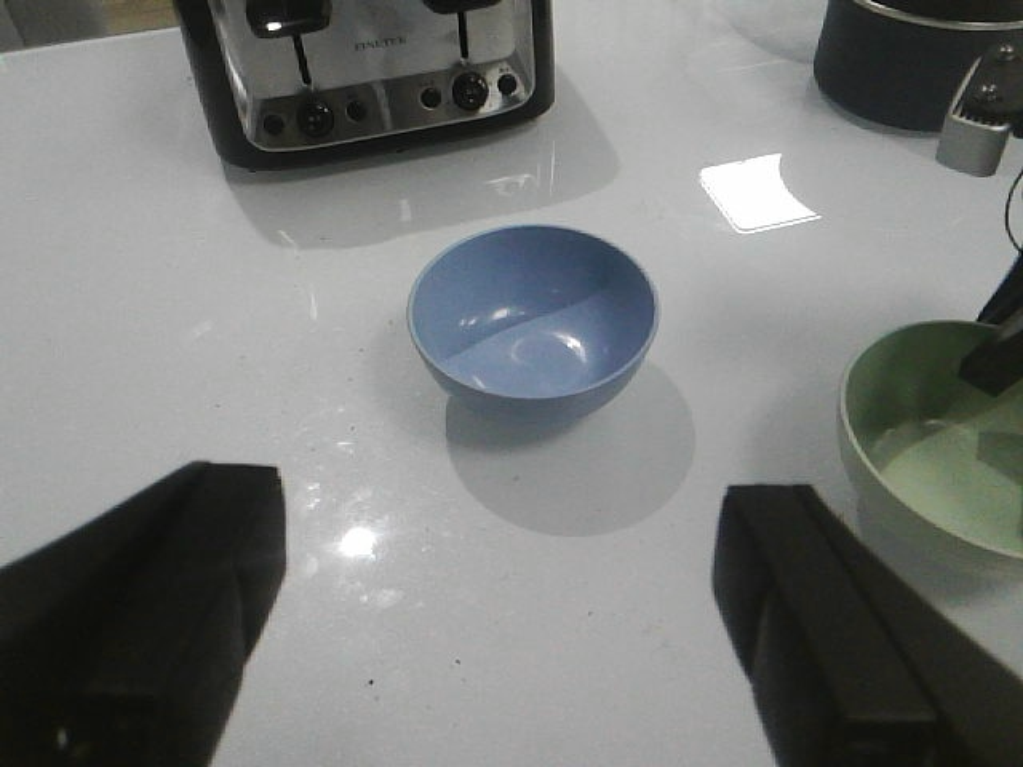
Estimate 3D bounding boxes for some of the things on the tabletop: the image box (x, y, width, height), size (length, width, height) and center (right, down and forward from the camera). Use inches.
1. blue bowl: [408, 225, 249, 198]; [5.3, 5.2, 2.2]; [0.4, -1.1, 17.4] in

